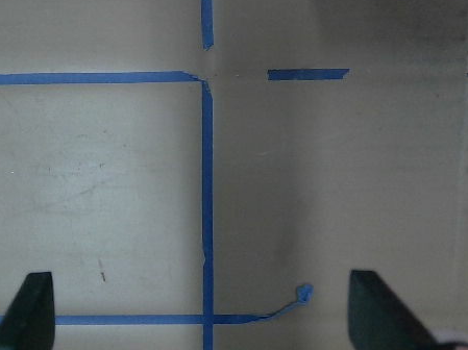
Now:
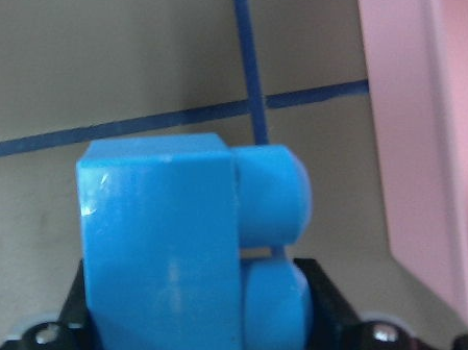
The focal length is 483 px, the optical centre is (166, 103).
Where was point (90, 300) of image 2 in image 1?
moved
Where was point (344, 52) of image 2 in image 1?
out of view
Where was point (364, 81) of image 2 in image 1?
out of view
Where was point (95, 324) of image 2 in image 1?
on the gripper
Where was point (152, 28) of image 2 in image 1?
out of view
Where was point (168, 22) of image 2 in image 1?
out of view
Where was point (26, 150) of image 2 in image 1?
out of view
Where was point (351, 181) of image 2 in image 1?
out of view
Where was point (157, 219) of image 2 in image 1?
out of view
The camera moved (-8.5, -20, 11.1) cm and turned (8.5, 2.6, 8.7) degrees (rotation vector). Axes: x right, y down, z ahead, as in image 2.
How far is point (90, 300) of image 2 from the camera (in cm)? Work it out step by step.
Same point in image 1: it moved, so can't triangulate
Estimated depth ≈ 12.5 cm
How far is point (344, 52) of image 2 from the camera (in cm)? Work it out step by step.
Same point in image 1: out of view, so can't triangulate
Estimated depth ≈ 34.5 cm
